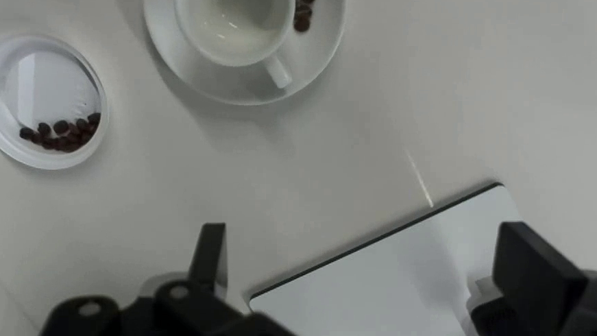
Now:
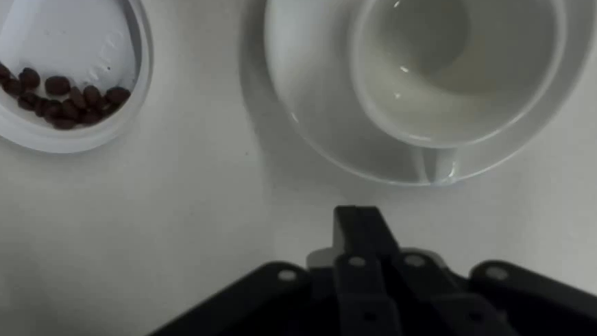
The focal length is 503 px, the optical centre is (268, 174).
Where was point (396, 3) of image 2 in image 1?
out of view
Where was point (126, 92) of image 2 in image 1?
[98, 113]
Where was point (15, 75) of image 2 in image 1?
[35, 130]
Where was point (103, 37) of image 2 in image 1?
[73, 86]
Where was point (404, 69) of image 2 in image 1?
[241, 28]
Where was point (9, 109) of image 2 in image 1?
[39, 151]
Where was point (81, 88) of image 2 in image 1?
[74, 123]
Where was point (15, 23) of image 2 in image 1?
[24, 99]
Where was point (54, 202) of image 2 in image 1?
[88, 203]
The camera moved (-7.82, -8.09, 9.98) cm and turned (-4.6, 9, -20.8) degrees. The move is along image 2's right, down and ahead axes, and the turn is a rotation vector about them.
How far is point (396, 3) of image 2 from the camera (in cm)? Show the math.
Match in image 1: out of view, so can't triangulate
Depth by eye ≈ 18.4 cm
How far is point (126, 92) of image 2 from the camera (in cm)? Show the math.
Match in image 1: (98, 113)
Lens distortion: small
Corrected for the turn = (98, 113) rotated by (4.6, -9, 20.8) degrees = (46, -10)
Parallax in y = -10 - 92 = -102 px
Pixels from centre = -10 - 174 = -184 px
Depth = (focal length * move down - pixels from centre * move ahead) / parallax = (503 * (-8.09) - (-184) * 9.98) / (-102) = (-4069.27 - (-1836.32)) / (-102) = -2232.95 / (-102) = 21.9 cm
